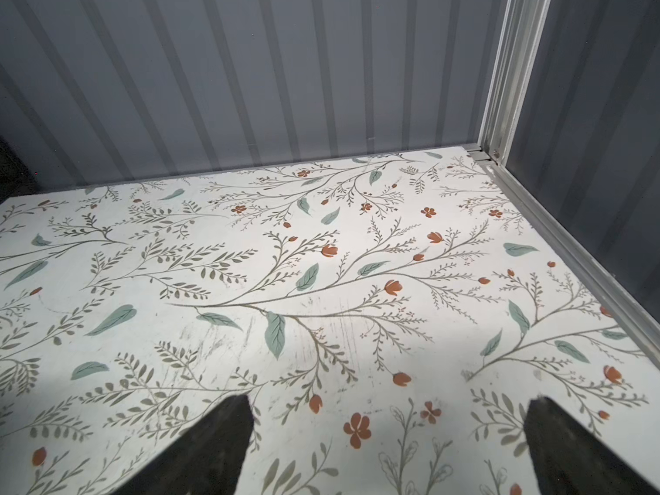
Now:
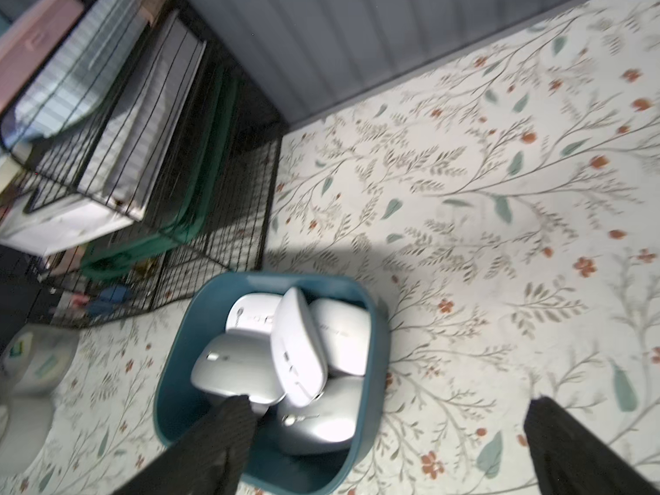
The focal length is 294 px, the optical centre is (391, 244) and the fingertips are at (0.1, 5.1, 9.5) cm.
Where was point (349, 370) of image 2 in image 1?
out of view
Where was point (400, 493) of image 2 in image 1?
out of view
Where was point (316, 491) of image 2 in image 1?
out of view
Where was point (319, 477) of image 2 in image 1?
out of view
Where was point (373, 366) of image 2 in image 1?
out of view
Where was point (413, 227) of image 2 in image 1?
[131, 353]
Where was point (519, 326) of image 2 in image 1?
out of view
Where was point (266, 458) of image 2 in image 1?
out of view
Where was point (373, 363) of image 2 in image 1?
out of view
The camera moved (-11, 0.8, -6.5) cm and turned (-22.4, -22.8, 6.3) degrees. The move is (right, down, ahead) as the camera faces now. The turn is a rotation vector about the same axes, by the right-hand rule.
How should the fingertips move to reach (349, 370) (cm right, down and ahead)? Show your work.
Match in image 1: out of view, so can't triangulate
Depth ~ 28.9 cm
Right of the camera ~ -4.2 cm
Down from the camera ~ 11.6 cm
From the fingertips = (right, down, depth) - fingertips = (-4.2, 11.6, 28.9) - (0.1, 5.1, 9.5) = (-4.3, 6.5, 19.4) cm
Would closing now pinch that exact spot? no
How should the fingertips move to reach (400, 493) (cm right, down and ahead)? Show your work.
Match in image 1: out of view, so can't triangulate
Depth ~ 24.9 cm
Right of the camera ~ 0.8 cm
Down from the camera ~ 19.8 cm
From the fingertips = (right, down, depth) - fingertips = (0.8, 19.8, 24.9) - (0.1, 5.1, 9.5) = (0.7, 14.7, 15.4) cm
Would closing now pinch that exact spot? no
